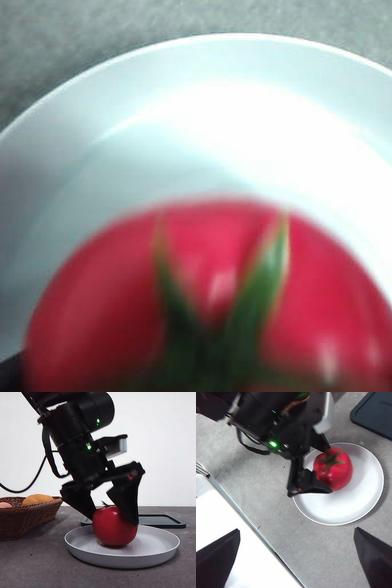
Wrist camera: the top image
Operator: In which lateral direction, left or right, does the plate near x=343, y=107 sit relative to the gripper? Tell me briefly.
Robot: The side of the gripper that the plate near x=343, y=107 is on is the right.
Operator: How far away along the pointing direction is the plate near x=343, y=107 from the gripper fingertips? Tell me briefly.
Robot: Along the tool axis, the plate near x=343, y=107 sits beyond the tool tip by 6.7 centimeters.
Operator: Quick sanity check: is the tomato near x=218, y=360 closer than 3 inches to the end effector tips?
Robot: yes
